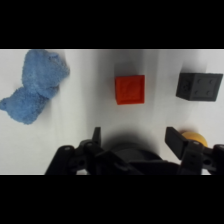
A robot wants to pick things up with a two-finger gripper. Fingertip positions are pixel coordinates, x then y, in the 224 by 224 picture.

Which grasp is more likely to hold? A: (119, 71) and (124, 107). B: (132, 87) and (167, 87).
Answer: A

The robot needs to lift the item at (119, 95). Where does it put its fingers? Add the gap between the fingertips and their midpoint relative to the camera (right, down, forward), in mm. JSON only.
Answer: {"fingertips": [[111, 90], [146, 88]], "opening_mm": 77, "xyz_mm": [37, -49, 267]}

